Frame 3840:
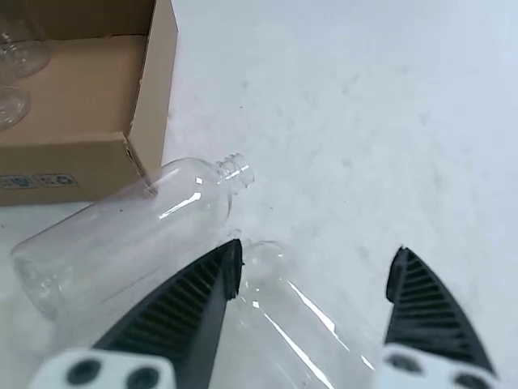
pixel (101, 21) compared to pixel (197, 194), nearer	Pixel (197, 194)
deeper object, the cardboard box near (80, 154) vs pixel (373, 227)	Pixel (373, 227)
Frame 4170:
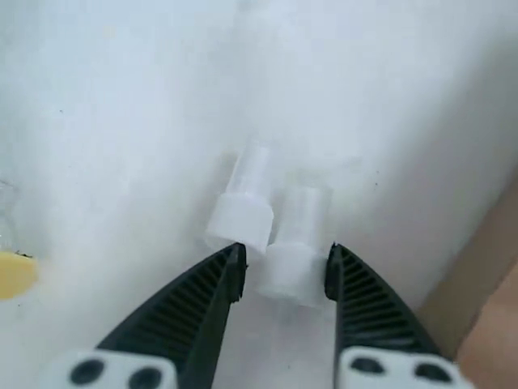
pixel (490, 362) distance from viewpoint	13.3 cm
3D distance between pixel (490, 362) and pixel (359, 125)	10.8 cm
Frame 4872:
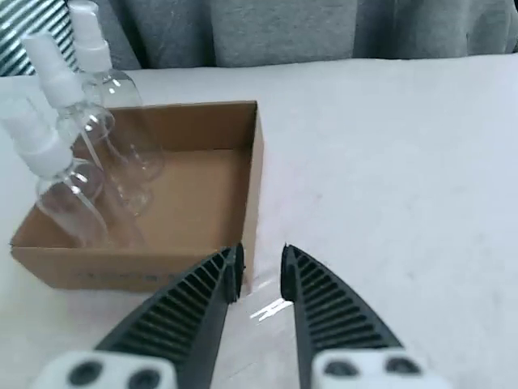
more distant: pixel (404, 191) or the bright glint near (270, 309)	Pixel (404, 191)
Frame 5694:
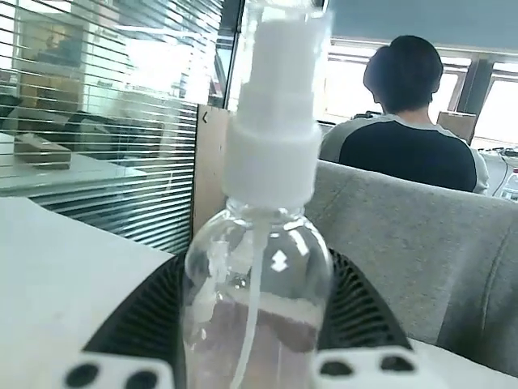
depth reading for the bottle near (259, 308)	10.1 cm
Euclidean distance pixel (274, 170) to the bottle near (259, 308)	3.9 cm
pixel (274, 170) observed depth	9.1 cm
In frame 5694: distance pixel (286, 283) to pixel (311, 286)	0.8 cm
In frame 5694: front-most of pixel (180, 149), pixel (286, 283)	Pixel (286, 283)
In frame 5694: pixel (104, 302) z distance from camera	45.9 cm
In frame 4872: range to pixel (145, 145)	32.8 cm
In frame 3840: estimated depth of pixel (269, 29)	28.4 cm
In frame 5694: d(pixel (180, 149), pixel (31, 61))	54.5 cm
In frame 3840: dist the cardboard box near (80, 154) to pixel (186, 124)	8.0 cm
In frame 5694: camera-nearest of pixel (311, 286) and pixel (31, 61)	Pixel (311, 286)
